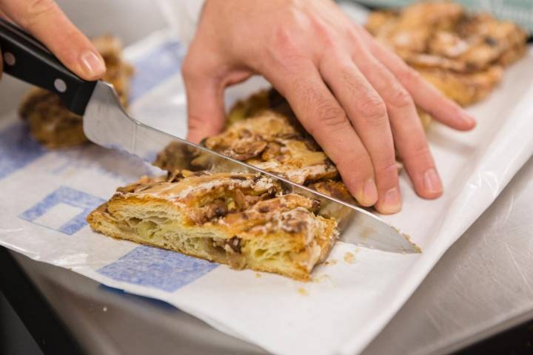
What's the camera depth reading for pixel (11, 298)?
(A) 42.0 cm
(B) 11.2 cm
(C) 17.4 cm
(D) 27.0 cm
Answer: A
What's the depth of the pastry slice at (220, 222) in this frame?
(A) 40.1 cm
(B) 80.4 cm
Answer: A
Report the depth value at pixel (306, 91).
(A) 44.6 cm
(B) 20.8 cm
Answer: A
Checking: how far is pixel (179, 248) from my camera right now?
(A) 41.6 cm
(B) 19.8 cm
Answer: A
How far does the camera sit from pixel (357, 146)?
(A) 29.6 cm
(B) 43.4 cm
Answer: B
